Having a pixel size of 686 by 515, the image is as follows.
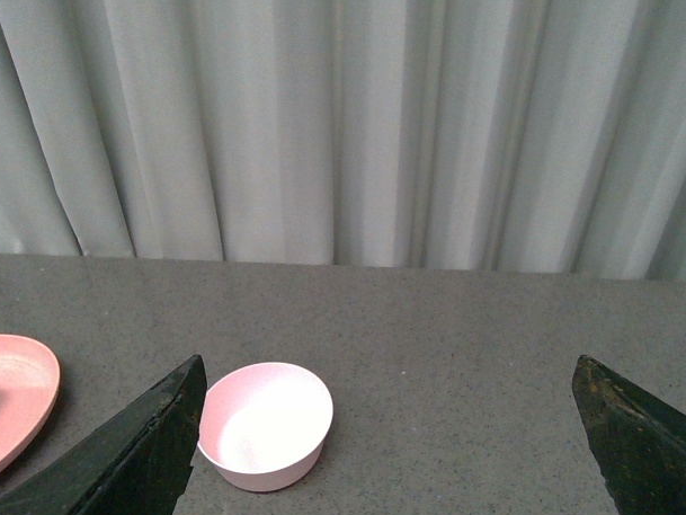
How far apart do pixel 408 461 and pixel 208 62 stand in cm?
52.4

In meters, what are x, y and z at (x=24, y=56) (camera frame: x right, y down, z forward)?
(-0.387, -0.244, 0.546)

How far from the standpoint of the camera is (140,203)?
0.682m

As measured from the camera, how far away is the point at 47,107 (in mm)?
576

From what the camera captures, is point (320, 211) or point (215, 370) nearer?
point (215, 370)

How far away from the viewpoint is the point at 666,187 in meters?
0.619

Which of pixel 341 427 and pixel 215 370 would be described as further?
pixel 215 370

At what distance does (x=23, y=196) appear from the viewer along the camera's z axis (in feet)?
2.186

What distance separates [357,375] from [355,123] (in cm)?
34.2

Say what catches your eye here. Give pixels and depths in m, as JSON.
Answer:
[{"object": "bowl", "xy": [265, 425], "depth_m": 0.434}]

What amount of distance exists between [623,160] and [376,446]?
54.7 centimetres

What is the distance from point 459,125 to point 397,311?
10.74 inches

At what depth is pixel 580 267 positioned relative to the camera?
0.747m

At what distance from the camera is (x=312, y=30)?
0.547 metres

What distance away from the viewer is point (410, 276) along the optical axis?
2.250 ft

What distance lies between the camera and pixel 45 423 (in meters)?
0.442

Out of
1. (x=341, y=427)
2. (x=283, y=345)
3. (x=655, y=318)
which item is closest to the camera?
(x=341, y=427)

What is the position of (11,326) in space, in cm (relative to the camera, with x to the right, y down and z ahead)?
(-43.0, 8.9, 57.6)
